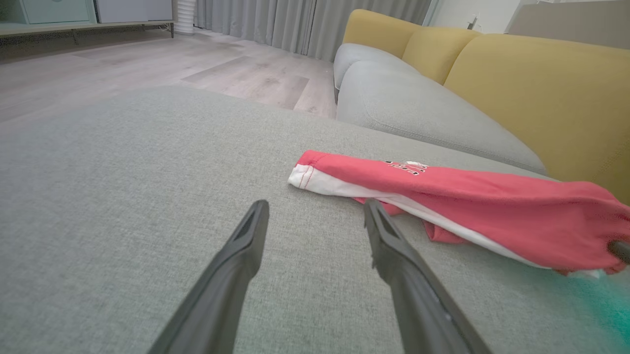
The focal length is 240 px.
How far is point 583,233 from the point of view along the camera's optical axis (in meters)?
0.178

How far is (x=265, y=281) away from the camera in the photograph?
152mm

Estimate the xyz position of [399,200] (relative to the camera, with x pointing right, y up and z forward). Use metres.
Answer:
(0.073, -0.011, 0.206)

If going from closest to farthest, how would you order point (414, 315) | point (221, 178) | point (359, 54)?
point (414, 315) → point (221, 178) → point (359, 54)

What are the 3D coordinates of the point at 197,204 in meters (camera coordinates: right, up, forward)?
(-0.092, -0.013, 0.186)

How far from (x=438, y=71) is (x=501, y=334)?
1774mm

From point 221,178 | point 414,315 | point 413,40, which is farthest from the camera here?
point 413,40

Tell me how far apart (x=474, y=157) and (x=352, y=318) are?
1.274 ft

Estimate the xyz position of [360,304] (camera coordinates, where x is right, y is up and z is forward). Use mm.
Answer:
(29, -75, 153)

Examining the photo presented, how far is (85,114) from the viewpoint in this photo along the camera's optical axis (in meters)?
0.272

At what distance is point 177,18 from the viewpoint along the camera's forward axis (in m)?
2.353

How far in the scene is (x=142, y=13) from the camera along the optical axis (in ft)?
6.209

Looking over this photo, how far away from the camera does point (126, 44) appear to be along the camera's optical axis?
6.076ft

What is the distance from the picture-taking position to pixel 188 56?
1.920 m

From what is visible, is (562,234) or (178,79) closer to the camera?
(562,234)

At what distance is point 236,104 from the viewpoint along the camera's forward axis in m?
0.378

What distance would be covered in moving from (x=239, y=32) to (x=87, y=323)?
154.94 inches

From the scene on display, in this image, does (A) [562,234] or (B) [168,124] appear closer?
(A) [562,234]

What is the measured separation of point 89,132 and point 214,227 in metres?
0.192

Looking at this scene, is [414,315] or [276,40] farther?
[276,40]

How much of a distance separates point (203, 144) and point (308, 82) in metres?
2.027

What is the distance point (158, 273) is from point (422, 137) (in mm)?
612

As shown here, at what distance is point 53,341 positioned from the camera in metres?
0.108
